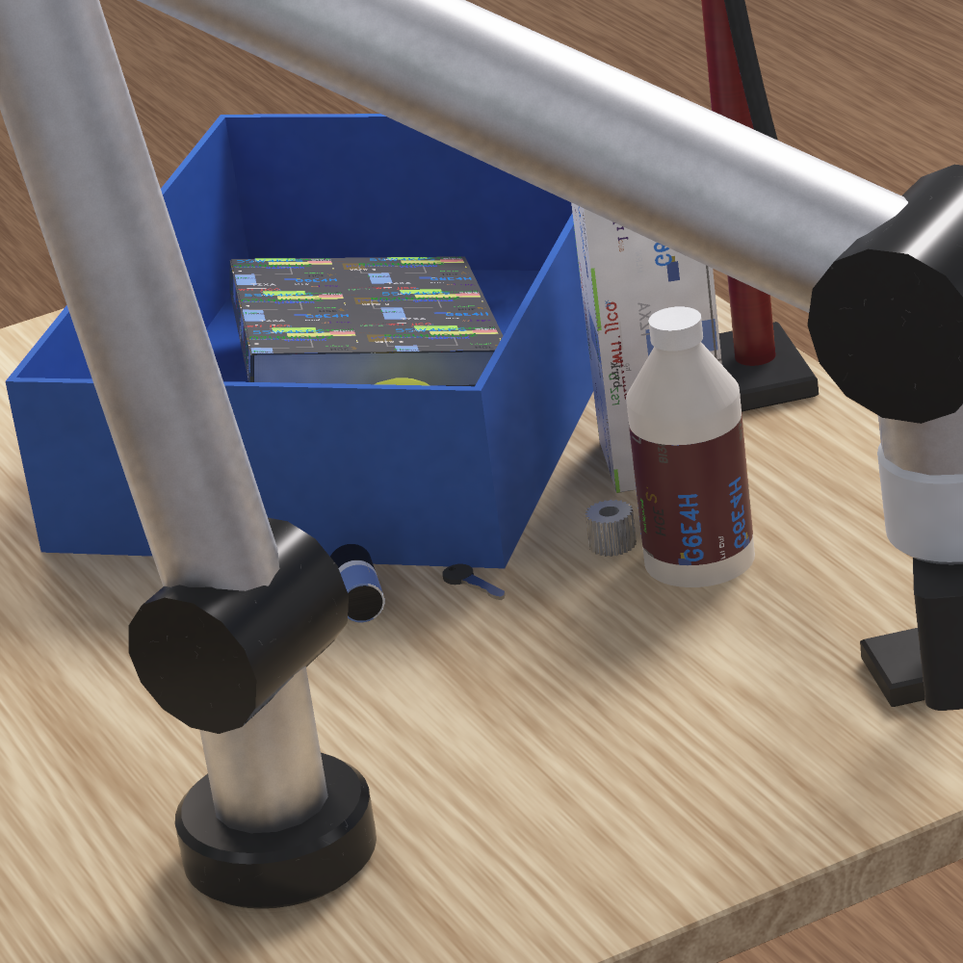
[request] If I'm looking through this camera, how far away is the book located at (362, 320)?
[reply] roughly 2.18 m
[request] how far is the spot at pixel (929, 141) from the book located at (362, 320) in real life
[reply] roughly 2.61 m
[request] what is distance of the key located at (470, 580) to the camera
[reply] roughly 2.02 m
